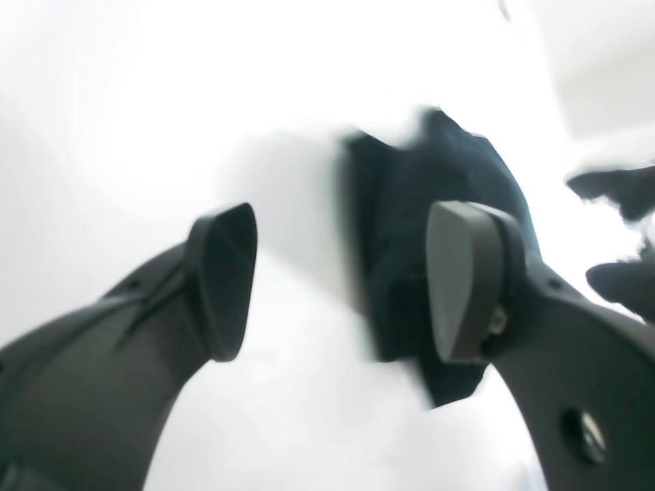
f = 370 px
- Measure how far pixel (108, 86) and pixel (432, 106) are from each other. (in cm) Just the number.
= 29.0
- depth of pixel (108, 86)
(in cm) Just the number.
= 19.5
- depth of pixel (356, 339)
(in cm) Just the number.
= 26.5
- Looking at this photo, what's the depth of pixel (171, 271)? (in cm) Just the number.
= 8.6
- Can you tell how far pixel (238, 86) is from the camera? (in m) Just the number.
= 0.242
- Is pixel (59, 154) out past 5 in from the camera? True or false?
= true
